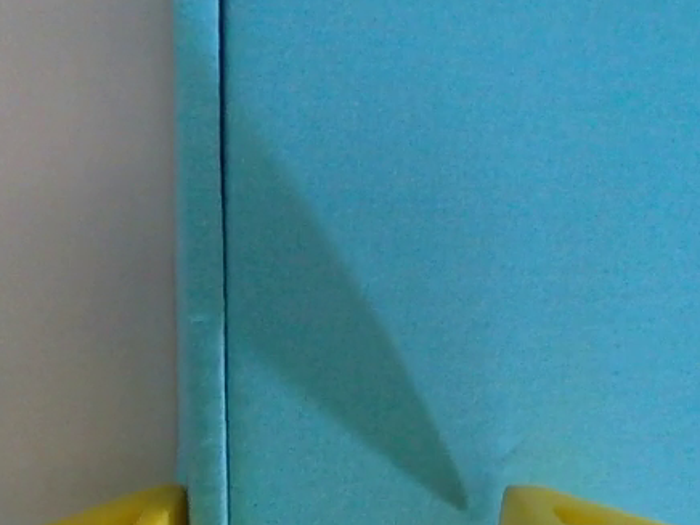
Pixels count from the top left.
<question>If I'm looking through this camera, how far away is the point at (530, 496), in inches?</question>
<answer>3.3</answer>
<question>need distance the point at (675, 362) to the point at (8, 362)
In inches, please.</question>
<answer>4.5</answer>
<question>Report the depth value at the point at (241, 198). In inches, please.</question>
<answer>3.7</answer>
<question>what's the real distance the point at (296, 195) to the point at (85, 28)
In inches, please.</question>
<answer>1.6</answer>
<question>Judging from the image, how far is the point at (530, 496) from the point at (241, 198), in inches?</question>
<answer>2.3</answer>
